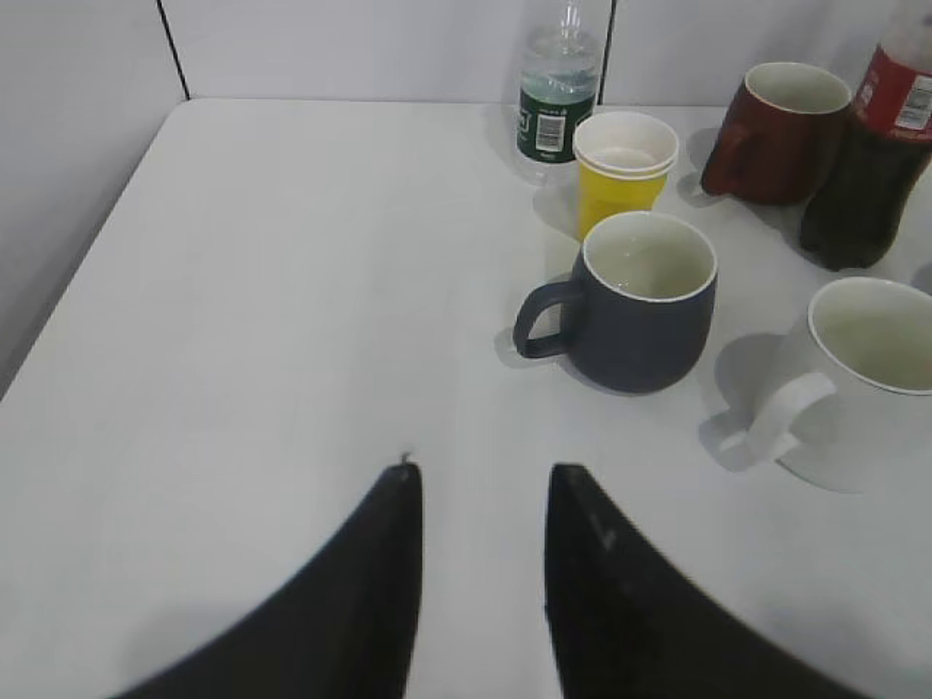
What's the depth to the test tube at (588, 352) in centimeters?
Can't see any test tube.

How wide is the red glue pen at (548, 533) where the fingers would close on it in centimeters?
No red glue pen visible.

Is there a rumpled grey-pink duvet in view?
No.

